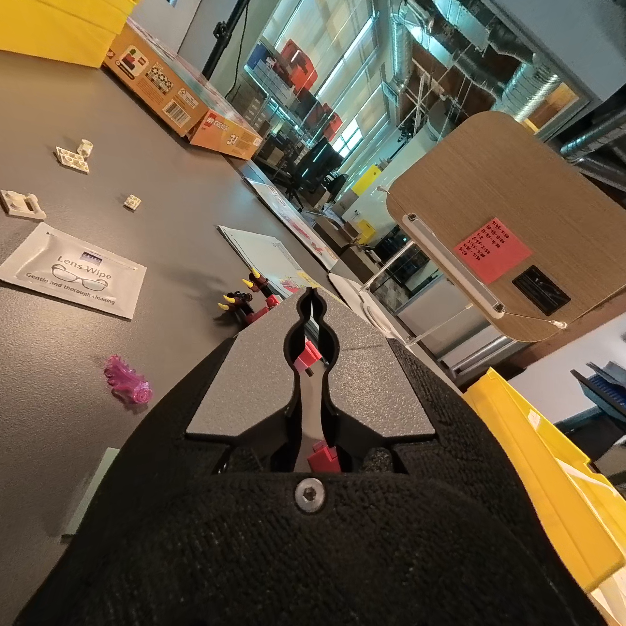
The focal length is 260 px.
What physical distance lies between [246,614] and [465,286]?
0.447m

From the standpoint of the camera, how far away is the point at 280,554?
0.043 metres

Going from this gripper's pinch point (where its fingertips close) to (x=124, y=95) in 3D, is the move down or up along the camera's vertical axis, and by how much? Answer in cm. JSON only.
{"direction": "up", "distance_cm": 28.3}

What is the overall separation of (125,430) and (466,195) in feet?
1.680

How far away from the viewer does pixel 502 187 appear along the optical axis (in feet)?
1.353

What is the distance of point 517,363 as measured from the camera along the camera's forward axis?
8.160ft

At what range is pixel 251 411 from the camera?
2.78 inches

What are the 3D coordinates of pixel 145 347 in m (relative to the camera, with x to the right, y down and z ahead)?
(-0.093, 0.019, 0.146)

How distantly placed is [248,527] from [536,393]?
4.845 m

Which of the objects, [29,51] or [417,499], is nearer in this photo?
[417,499]

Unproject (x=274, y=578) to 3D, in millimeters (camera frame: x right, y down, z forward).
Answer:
(-6, 41, 41)

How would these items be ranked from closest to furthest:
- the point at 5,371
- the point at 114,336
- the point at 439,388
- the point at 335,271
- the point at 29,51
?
the point at 439,388 < the point at 5,371 < the point at 114,336 < the point at 29,51 < the point at 335,271

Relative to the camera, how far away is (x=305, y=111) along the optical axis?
12.792ft

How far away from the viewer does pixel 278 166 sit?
4.311 metres

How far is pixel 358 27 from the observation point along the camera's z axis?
424.9 centimetres

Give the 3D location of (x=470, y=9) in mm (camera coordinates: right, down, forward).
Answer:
(1544, -2980, 2577)

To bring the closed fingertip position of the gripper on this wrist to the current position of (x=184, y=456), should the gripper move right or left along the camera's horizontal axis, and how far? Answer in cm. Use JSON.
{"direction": "left", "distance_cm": 2.9}

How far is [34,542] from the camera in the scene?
81mm

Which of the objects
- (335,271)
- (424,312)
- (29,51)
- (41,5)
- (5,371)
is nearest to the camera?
(5,371)

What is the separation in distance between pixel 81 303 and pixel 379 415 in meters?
0.156

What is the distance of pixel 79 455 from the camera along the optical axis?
100 millimetres

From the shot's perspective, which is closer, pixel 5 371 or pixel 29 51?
pixel 5 371

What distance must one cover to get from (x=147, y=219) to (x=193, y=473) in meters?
0.228

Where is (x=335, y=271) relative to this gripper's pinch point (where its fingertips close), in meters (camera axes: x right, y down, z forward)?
(0.045, -0.070, 0.376)

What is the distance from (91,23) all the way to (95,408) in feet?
1.387

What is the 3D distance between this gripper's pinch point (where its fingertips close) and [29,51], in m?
0.372
